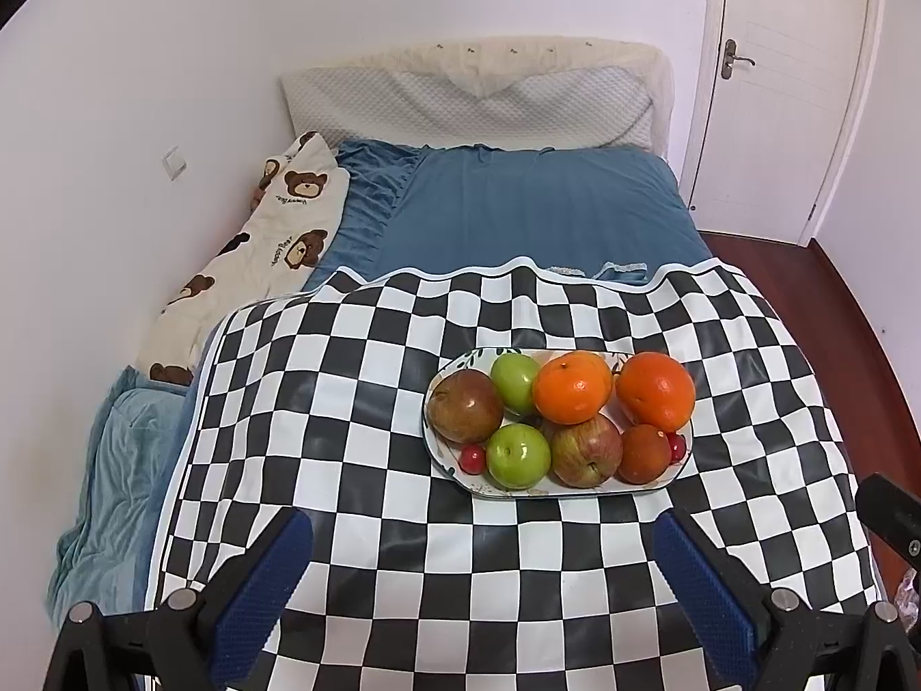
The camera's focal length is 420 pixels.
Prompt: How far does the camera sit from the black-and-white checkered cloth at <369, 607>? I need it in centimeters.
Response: 29.5 centimeters

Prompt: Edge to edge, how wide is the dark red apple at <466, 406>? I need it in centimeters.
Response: 6.6 centimeters

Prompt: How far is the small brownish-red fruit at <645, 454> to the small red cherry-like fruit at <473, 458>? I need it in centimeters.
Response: 15.4 centimeters

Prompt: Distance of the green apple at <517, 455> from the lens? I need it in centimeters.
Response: 33.7 centimeters

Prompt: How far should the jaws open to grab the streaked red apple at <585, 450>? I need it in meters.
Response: 0.064 meters

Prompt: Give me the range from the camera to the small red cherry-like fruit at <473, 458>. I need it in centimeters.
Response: 36.2 centimeters

